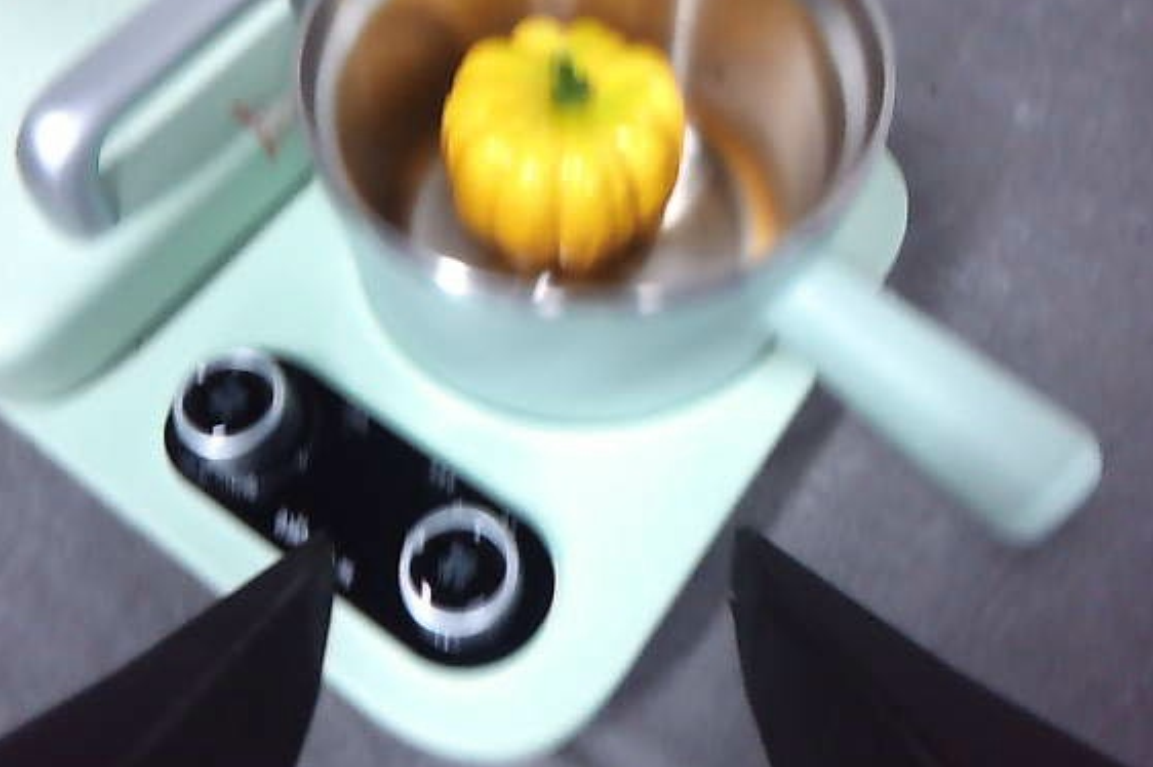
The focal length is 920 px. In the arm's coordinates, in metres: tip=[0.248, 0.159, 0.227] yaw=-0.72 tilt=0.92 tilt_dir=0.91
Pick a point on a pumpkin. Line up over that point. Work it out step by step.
Pumpkin: pixel (561, 142)
Spot straight below the gripper: (567, 733)
Error right in the picture ≈ 0.003 m
Error up in the picture ≈ 0.149 m
Picture right, in the arm's axes = (cos(yaw), sin(yaw)) = (cos(-0.72), sin(-0.72)) = (0.752, -0.659)
Picture up, in the arm's axes = (-sin(yaw), cos(yaw)) = (0.659, 0.752)
Move = error right * picture right + error up * picture up = 0.003 * (0.752, -0.659) + 0.149 * (0.659, 0.752) = (0.100, 0.110) m
Goal = tip + move = (0.248, 0.159) + (0.100, 0.110) = (0.348, 0.269) m
Length of the move = sqrt(0.100^2 + 0.110^2) = 0.149 m
Already lined up (within 0.02 m)? 0.149 >= 0.02, so no
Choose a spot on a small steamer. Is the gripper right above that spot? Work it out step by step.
Small steamer: pixel (552, 341)
Spot straight below the gripper: (567, 733)
Error right in the picture ≈ 0.000 m
Error up in the picture ≈ 0.081 m
Picture right, in the arm's axes = (cos(yaw), sin(yaw)) = (cos(-0.72), sin(-0.72)) = (0.752, -0.659)
Picture up, in the arm's axes = (-sin(yaw), cos(yaw)) = (0.659, 0.752)
Move = error right * picture right + error up * picture up = 0.000 * (0.752, -0.659) + 0.081 * (0.659, 0.752) = (0.053, 0.061) m
Goal = tip + move = (0.248, 0.159) + (0.053, 0.061) = (0.301, 0.220) m
Length of the move = sqrt(0.053^2 + 0.061^2) = 0.081 m
Lined up (within 0.02 m)? 0.081 >= 0.02, so no
